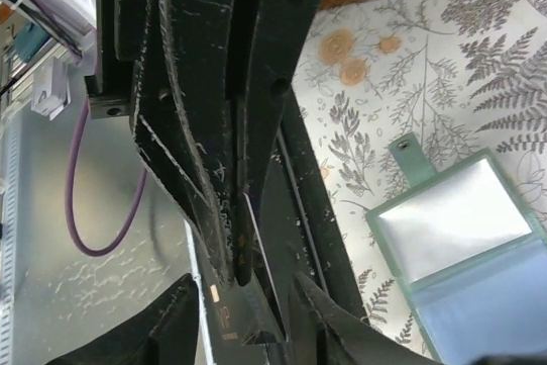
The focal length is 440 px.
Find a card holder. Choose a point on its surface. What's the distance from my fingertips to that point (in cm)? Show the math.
Where the fingertips would meet: at (243, 279), depth ≈ 14.9 cm
Card holder: at (496, 295), depth ≈ 29.2 cm
Ahead = object depth − fingertip depth = 29.2 − 14.9 = 14.3 cm
Right of the fingertips ≈ 16.9 cm
Down from the fingertips ≈ 2.9 cm
Total distance = √(ahead² + right² + down²) = √(14.3² + 16.9² + 2.9²) = 22.3 cm
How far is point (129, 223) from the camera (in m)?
0.532
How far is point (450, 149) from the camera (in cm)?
34.5
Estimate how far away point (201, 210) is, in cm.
17.9
